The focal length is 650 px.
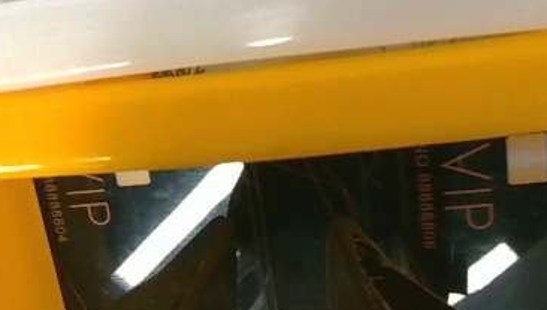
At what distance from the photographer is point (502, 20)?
0.223 ft

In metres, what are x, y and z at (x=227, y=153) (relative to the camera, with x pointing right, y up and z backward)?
(-0.005, 0.000, -0.077)

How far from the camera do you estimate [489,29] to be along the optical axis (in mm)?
69

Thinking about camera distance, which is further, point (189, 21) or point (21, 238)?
point (21, 238)

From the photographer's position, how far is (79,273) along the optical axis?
168 millimetres

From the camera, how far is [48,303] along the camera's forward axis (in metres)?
0.17

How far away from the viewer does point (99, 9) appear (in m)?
0.08

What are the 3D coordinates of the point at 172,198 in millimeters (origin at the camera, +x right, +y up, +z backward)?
(-25, -11, -159)

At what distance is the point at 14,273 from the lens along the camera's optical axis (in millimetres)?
155

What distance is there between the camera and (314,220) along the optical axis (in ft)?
0.49

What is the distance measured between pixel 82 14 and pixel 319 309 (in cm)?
10.5

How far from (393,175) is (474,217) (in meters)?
0.02

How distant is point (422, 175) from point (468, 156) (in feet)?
0.04

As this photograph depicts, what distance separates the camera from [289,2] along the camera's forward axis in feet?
0.23

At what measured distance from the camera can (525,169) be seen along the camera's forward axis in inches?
5.42

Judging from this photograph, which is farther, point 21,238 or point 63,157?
point 21,238

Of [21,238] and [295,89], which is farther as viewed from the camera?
[21,238]

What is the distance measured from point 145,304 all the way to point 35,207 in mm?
83

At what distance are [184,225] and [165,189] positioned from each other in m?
0.01

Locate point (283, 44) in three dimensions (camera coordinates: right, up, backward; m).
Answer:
(0.001, 0.012, -0.073)
